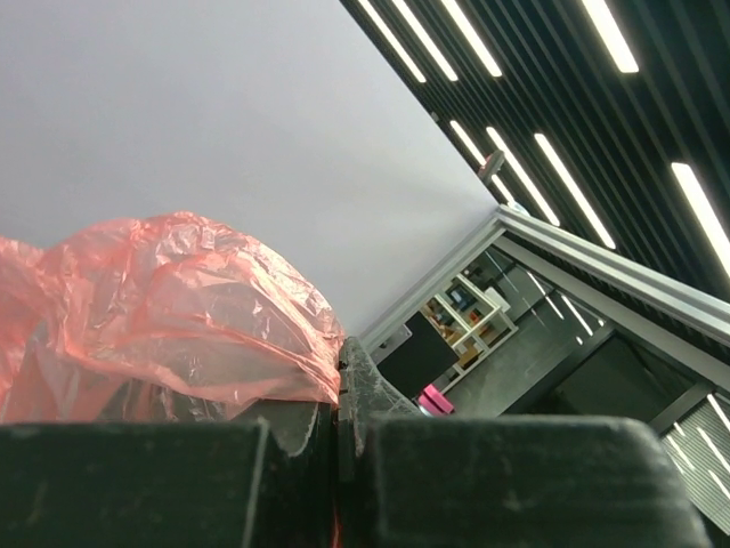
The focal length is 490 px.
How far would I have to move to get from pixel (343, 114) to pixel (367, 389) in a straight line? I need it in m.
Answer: 0.761 metres
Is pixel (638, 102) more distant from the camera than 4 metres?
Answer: nope
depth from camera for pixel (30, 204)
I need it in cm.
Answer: 72.6 centimetres
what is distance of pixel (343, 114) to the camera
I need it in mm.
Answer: 801 millimetres
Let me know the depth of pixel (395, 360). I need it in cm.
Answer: 108.7 centimetres
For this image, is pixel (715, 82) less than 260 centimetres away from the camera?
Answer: yep
